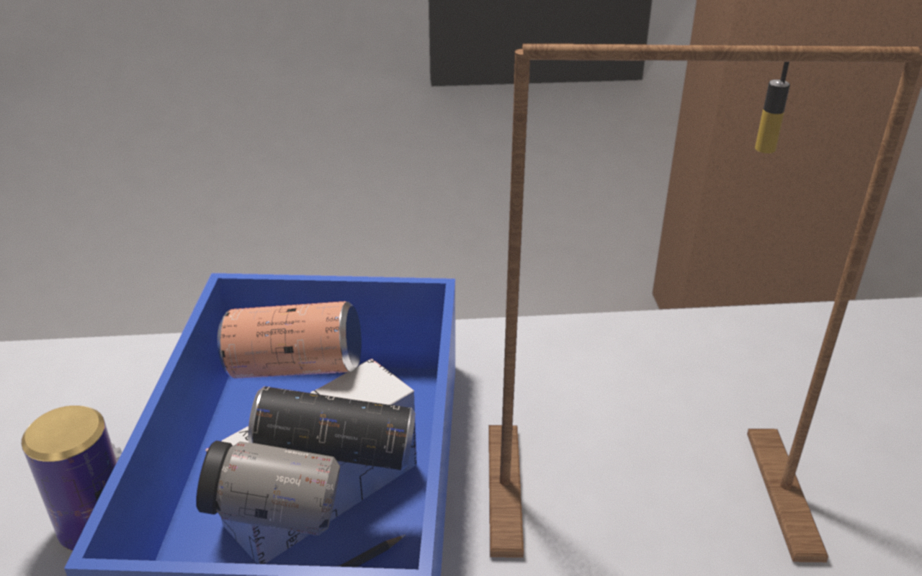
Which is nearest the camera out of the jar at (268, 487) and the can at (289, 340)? The jar is closest.
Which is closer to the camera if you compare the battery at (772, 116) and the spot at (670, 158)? The battery at (772, 116) sits closer.
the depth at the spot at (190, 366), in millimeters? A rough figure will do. 846 millimeters.
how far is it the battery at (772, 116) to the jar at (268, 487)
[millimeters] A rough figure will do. That's roughly 452 millimeters.
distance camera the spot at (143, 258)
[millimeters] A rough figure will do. Roughly 2534 millimeters from the viewpoint.
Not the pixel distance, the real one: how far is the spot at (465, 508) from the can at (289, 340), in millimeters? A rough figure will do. About 227 millimeters apart.
